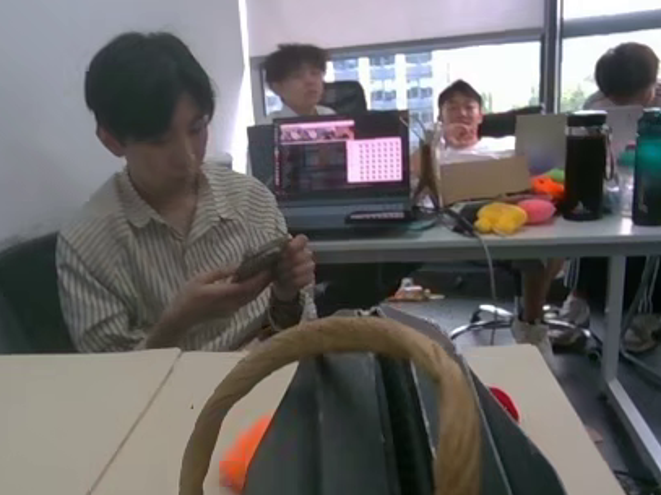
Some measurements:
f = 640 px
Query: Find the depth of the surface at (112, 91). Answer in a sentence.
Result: The surface at (112, 91) sits 88.9 centimetres from the camera.
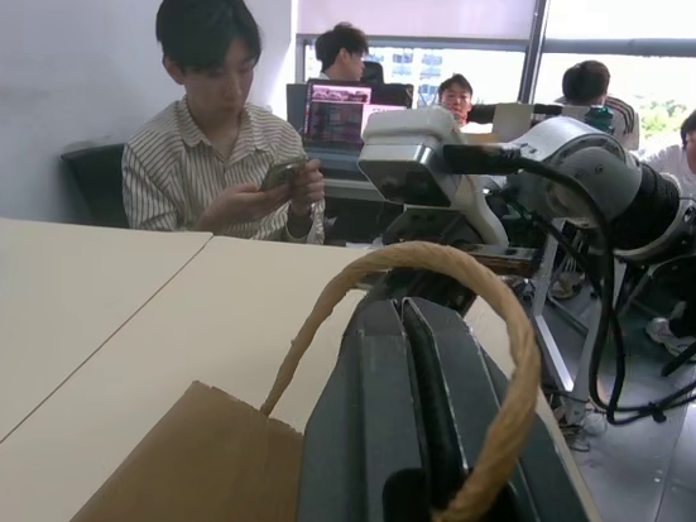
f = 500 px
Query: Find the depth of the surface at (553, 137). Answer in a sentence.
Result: The surface at (553, 137) sits 28.9 centimetres from the camera.
